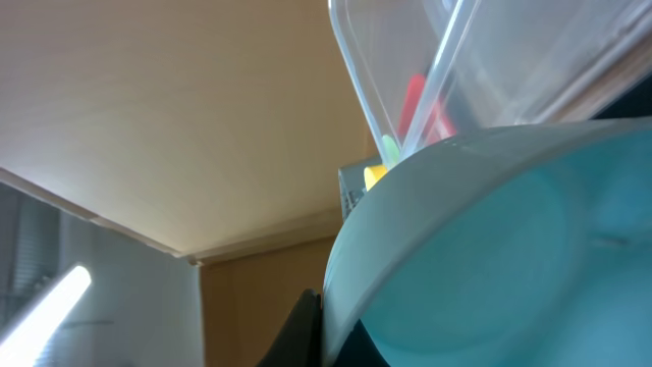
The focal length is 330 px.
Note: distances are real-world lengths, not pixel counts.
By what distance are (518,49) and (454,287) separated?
0.188 m

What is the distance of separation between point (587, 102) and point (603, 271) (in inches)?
4.67

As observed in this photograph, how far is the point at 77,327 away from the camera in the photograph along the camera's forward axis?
1914 mm

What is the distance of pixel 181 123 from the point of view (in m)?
0.643

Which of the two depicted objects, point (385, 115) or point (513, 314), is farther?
point (385, 115)

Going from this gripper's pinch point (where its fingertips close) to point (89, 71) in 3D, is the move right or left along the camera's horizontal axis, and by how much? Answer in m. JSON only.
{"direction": "left", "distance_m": 0.348}

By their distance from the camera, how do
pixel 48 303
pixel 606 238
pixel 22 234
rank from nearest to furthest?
pixel 606 238 < pixel 48 303 < pixel 22 234

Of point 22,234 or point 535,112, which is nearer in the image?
point 535,112

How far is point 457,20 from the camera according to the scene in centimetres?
28.5

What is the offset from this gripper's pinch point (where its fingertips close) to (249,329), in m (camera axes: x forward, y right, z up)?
(1.088, -0.265, -0.494)

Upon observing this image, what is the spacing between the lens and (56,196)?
2.396ft

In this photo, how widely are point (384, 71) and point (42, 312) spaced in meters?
1.758

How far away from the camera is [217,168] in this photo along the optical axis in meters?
0.815

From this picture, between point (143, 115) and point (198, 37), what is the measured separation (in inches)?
7.88

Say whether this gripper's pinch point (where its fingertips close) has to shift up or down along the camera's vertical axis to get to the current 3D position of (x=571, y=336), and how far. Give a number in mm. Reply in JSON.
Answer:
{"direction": "down", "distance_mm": 22}

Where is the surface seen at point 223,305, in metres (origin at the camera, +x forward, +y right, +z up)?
(1.229, -0.370, -0.458)

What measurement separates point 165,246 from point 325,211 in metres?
0.580

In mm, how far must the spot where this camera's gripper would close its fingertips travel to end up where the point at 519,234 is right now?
82

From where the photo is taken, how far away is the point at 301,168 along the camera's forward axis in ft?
3.030

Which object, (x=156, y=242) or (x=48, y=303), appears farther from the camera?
(x=48, y=303)

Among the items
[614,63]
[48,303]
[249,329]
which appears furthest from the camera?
[48,303]

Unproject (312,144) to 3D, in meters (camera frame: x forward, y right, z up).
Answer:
(0.830, -0.027, 0.096)

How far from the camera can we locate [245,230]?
1218 mm

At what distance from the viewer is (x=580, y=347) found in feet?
0.392

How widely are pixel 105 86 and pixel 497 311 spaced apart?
1.972 feet

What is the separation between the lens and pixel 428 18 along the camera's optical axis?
0.313 m

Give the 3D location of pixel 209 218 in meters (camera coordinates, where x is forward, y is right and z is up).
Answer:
(1.048, -0.360, -0.115)
